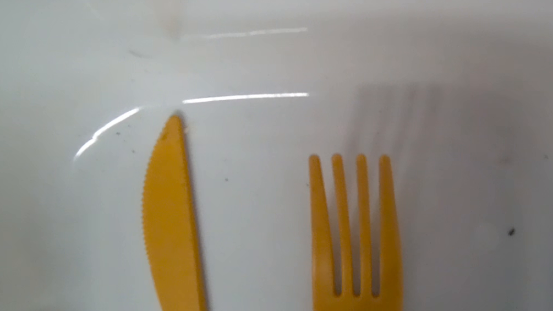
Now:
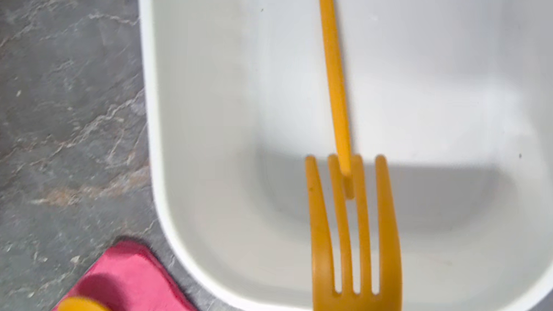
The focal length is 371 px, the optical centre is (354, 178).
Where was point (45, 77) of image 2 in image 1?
out of view
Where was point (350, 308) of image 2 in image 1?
moved
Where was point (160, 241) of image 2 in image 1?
out of view
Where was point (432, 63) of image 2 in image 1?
out of view
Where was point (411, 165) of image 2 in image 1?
out of view
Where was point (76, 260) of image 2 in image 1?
out of view
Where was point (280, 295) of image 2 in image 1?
out of view
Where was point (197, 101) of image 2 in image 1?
out of view
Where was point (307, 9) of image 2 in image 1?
out of view
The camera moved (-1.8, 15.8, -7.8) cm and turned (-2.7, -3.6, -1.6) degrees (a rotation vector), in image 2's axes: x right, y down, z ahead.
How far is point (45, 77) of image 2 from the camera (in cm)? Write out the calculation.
Match in image 1: out of view, so can't triangulate
Depth by eye ~ 22.9 cm
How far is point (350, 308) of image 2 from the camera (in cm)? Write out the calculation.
Match in image 1: it moved, so can't triangulate
Depth by eye ~ 9.2 cm
